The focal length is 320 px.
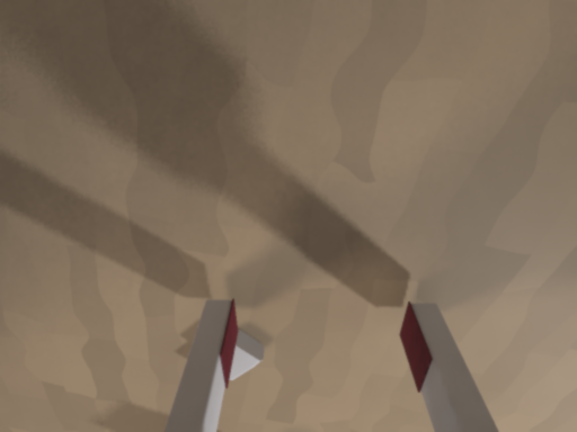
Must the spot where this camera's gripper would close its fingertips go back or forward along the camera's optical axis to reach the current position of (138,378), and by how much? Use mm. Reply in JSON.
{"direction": "forward", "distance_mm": 40}

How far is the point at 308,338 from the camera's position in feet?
0.468

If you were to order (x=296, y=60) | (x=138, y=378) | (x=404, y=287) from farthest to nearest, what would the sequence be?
(x=138, y=378) > (x=404, y=287) > (x=296, y=60)

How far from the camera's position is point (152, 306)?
0.448 ft

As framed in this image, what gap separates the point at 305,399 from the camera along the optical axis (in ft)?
0.549

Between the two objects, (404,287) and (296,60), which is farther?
(404,287)

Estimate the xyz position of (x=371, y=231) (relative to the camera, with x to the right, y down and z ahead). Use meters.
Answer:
(0.029, 0.005, 0.112)

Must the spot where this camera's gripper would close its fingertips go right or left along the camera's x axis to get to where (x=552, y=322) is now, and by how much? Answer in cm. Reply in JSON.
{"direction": "right", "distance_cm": 9.5}

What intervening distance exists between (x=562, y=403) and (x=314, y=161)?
177 millimetres

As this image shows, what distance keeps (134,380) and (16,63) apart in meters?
0.147

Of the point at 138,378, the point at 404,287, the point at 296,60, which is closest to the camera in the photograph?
the point at 296,60

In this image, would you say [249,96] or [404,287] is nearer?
[249,96]

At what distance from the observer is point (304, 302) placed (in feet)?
0.431

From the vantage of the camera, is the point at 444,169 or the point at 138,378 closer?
the point at 444,169

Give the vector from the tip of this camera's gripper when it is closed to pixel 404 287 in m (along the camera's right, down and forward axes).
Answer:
(0.033, -0.011, 0.001)

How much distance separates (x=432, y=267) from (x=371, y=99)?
0.066 m

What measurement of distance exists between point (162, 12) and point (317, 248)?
3.28 inches

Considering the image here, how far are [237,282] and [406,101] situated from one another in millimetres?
87

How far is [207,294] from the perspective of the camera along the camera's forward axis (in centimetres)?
13.1

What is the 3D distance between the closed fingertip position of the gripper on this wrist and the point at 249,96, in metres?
0.083

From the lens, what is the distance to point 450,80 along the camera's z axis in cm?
8.7

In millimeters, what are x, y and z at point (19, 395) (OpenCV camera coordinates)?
(-147, 98, 177)

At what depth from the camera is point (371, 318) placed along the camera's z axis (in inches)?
5.30

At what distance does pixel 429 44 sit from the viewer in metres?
0.083

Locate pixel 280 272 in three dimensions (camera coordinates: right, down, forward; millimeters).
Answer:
(-3, 22, 124)

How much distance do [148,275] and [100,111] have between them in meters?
0.063

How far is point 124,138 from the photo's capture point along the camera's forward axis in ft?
0.325
